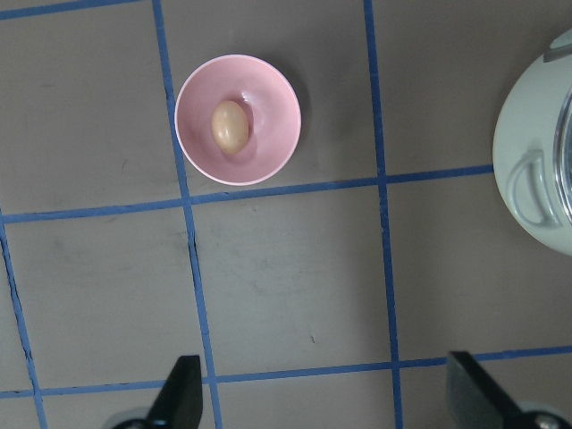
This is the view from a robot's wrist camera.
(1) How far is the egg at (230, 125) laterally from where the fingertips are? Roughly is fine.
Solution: left: 8 centimetres
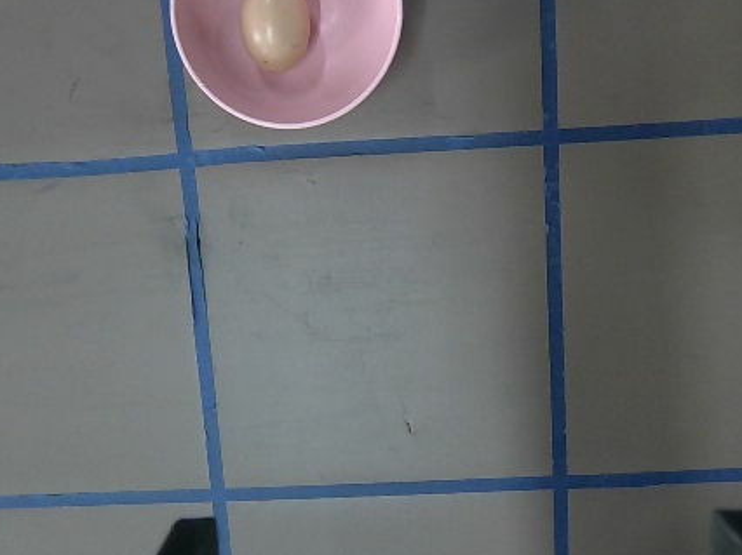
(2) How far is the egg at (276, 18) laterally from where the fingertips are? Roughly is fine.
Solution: left: 9 centimetres
